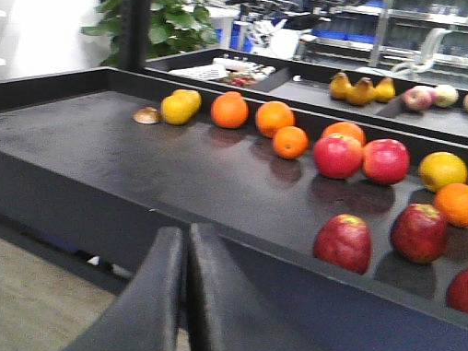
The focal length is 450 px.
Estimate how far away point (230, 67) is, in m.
1.885
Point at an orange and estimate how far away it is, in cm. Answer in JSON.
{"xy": [274, 115], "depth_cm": 112.1}
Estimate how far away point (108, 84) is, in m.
1.449
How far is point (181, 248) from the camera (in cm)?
11.0
